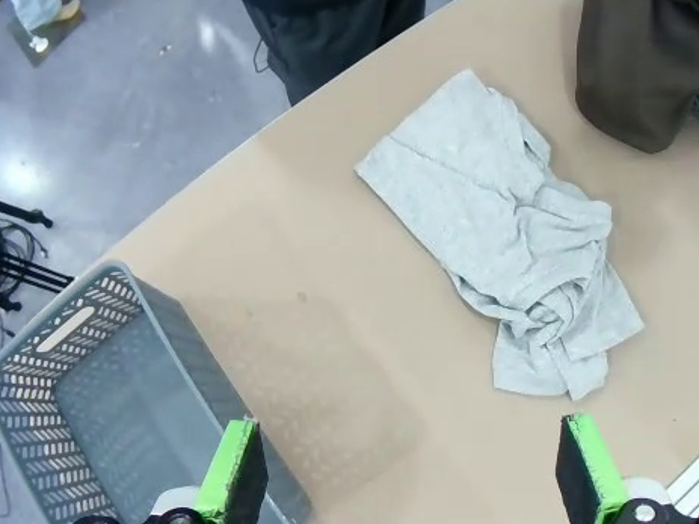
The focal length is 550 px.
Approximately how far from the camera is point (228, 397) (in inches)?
20.23

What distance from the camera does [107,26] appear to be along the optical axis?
1781 millimetres

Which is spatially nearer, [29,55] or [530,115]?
[530,115]

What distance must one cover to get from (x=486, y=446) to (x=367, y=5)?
2.053ft

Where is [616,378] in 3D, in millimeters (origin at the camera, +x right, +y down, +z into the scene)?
(275, 122, 510)

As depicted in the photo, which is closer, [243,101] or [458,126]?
[458,126]

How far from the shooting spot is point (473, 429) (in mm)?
519

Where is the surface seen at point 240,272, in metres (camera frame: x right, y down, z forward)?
(-0.118, 0.011, 0.583)

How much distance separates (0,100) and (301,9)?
66.95 inches

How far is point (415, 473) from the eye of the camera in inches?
20.33

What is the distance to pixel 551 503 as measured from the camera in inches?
19.36

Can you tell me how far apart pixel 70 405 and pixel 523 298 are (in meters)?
0.516

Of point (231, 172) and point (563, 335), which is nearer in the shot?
point (563, 335)

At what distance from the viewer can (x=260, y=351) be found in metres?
0.562

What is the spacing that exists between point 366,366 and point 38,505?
362 millimetres

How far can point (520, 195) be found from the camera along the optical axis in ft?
1.759

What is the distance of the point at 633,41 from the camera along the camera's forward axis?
1.513 ft
